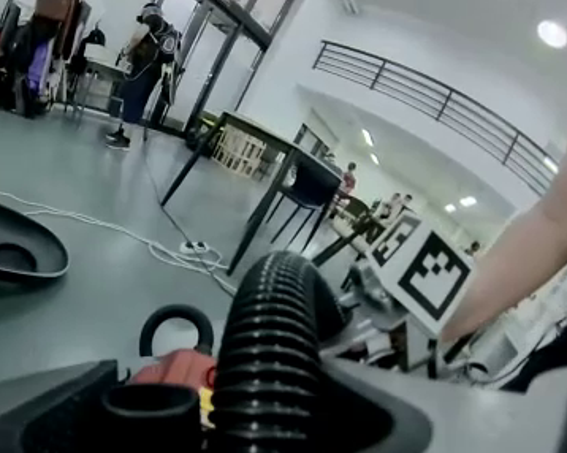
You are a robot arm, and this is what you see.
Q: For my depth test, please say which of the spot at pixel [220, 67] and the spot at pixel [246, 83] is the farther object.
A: The more distant is the spot at pixel [246, 83].
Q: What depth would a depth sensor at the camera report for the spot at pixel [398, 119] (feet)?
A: Roughly 16.6ft from the viewpoint.
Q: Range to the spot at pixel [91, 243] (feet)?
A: Estimated at 2.6ft.
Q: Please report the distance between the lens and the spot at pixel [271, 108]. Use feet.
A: Roughly 18.9ft.
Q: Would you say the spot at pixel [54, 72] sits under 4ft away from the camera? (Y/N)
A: N.
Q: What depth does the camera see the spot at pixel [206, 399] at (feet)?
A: I'd estimate 0.8ft.
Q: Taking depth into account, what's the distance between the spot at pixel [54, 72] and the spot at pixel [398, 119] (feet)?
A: 19.8ft or so.
